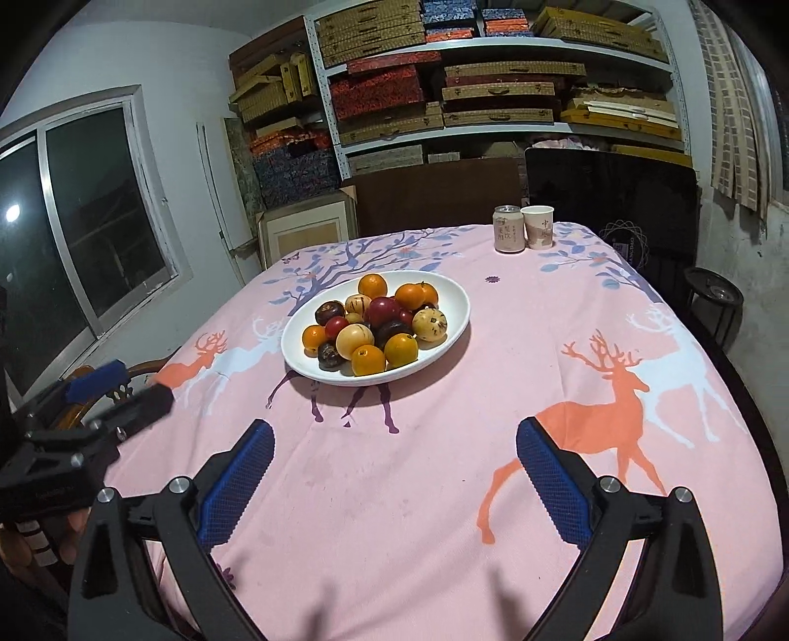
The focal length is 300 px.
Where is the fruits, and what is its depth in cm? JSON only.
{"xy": [374, 325], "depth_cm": 36.2}
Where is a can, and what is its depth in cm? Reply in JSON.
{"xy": [508, 229], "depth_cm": 55.0}
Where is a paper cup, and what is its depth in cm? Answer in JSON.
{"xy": [538, 227], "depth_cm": 54.1}
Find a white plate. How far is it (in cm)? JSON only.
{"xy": [444, 291], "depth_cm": 43.8}
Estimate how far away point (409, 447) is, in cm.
26.2
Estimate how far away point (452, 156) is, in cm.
129.2
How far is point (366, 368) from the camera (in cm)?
31.7
